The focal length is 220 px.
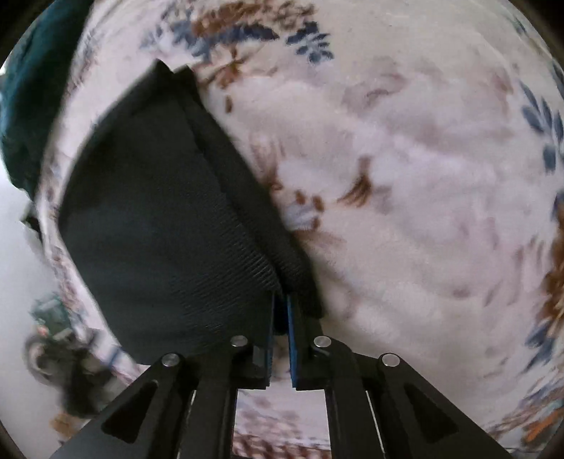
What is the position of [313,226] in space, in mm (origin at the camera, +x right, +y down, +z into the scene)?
(18, -2, 123)

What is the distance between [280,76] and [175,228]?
4.79 inches

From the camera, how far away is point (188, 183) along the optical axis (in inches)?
5.30

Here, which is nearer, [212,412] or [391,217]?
[212,412]

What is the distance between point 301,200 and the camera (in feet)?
0.40

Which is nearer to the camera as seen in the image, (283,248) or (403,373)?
(403,373)

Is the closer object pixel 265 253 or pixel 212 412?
pixel 212 412

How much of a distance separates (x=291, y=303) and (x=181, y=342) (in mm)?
131

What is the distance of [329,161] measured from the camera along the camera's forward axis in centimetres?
11.3

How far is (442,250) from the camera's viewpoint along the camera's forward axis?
0.10 metres

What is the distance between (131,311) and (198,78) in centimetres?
23.2

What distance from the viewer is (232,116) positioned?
12.4 cm

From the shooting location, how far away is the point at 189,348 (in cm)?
16.3

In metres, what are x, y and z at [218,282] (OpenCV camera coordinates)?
(-0.042, 0.034, 0.138)

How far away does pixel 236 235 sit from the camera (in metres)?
0.13

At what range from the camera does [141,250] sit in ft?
0.52

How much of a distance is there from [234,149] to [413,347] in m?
0.18
